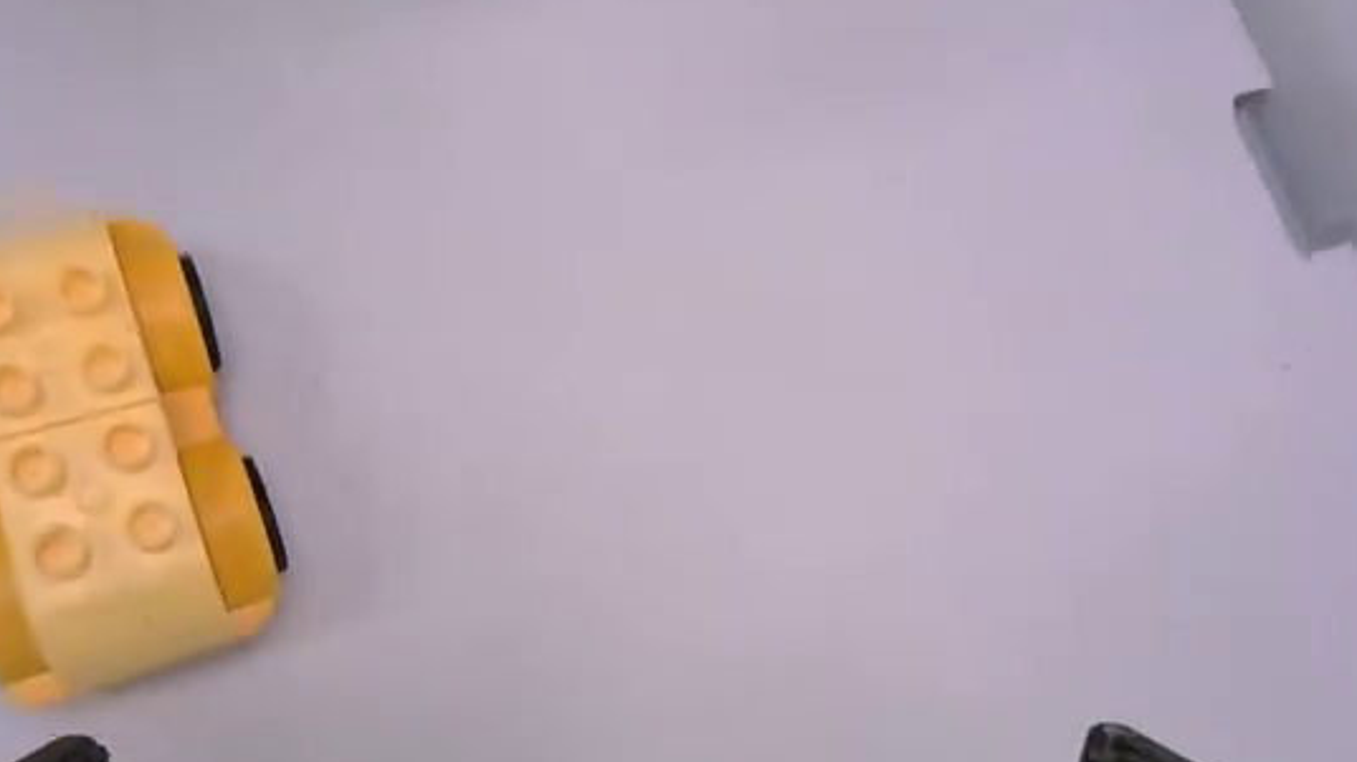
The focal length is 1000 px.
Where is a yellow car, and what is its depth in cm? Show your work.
Location: (112, 553)
Edge pixels: (7, 239), (145, 671)
Apparent size = sqrt((145 - 7)**2 + (671 - 239)**2) = 454 px
True size ~ 8.8 cm
Distance = focal length * true size / apparent size = 1000 * 8.8 / 454 = 19.4 cm
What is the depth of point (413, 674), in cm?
22.9
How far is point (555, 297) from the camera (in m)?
0.263
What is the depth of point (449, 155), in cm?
26.4
